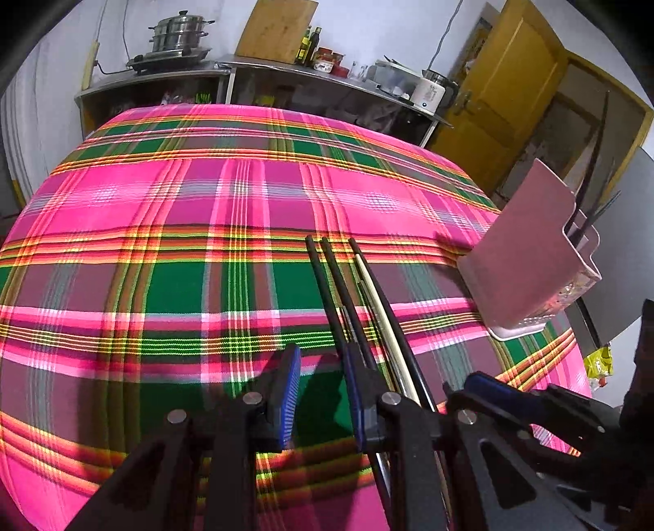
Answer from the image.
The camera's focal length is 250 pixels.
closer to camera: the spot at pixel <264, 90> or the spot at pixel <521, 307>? The spot at pixel <521, 307> is closer.
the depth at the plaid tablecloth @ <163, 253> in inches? Somewhere near 5.5 in.
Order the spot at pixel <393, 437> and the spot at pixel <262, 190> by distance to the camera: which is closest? That's the spot at pixel <393, 437>.
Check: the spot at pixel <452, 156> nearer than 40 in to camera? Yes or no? No
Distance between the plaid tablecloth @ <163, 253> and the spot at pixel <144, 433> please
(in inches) Roughly 4.3 in in a straight line.
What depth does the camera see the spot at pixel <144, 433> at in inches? Approximately 3.2 in.
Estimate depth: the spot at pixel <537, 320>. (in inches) That's 7.6 in.
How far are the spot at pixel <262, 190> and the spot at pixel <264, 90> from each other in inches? It's about 49.5 in.
